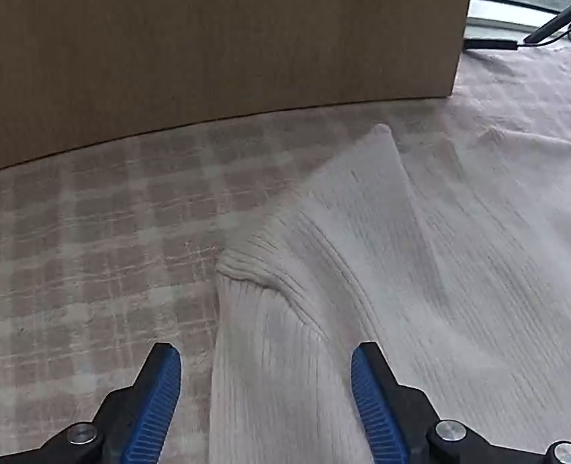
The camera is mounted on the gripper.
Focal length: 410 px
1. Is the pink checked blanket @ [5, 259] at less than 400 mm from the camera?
Yes
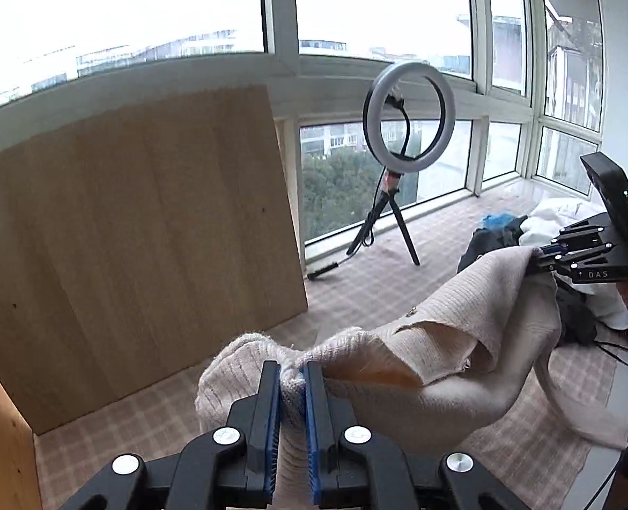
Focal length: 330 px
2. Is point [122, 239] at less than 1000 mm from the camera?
Yes
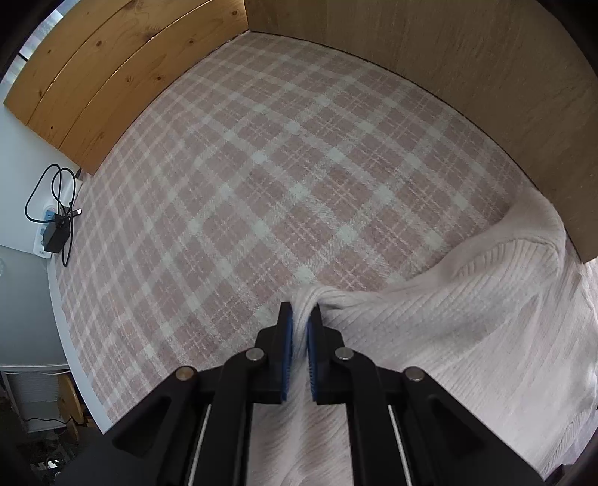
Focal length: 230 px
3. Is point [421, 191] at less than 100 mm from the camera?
No
